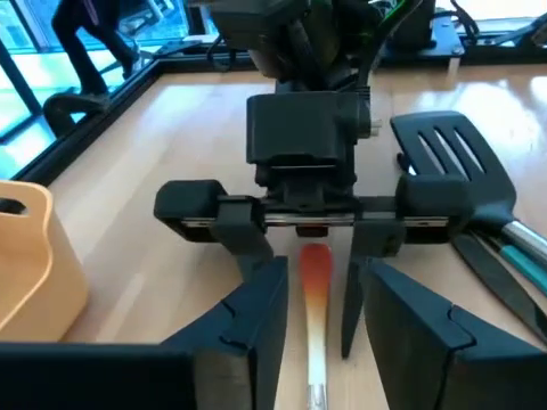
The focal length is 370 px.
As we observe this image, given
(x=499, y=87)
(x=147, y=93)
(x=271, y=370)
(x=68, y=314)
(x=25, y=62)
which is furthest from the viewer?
(x=25, y=62)

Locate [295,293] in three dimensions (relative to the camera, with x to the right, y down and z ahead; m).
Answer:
(0.015, 0.059, 0.245)

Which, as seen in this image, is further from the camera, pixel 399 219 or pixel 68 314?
pixel 68 314

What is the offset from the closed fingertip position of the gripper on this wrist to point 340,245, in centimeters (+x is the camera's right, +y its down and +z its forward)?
(3.4, 1.0, 16.2)

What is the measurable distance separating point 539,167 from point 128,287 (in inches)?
13.73

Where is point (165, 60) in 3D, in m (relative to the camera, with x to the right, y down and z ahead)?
(-0.164, -0.220, 0.571)

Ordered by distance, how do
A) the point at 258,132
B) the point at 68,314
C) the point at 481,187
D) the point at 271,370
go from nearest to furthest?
the point at 271,370 → the point at 258,132 → the point at 68,314 → the point at 481,187

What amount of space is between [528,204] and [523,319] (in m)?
0.110

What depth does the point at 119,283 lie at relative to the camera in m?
0.271

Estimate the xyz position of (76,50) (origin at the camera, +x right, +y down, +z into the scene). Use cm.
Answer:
(-137.9, -108.5, 264.1)

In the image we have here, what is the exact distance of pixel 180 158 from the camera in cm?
38.7

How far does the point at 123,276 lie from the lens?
27.5 cm

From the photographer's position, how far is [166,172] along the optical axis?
372mm

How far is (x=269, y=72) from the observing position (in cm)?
22.8

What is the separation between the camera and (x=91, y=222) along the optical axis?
32.7 centimetres

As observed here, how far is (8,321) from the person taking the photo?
0.189 m

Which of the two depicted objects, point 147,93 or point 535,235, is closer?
point 535,235

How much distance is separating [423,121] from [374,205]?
0.153 m

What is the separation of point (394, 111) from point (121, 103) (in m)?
0.346

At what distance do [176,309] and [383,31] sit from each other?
0.226m

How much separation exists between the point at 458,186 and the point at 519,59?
1.281ft

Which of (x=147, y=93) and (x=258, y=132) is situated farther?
(x=147, y=93)

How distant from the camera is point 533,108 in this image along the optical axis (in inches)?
14.89

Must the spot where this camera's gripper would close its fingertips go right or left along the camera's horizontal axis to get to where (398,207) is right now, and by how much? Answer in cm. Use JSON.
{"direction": "right", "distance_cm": 5.1}

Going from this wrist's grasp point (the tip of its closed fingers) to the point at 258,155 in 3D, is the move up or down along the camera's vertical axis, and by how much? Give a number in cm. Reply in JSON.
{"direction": "up", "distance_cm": 4.5}

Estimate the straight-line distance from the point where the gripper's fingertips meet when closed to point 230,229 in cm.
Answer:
10.4

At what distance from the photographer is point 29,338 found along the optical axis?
20.2 cm
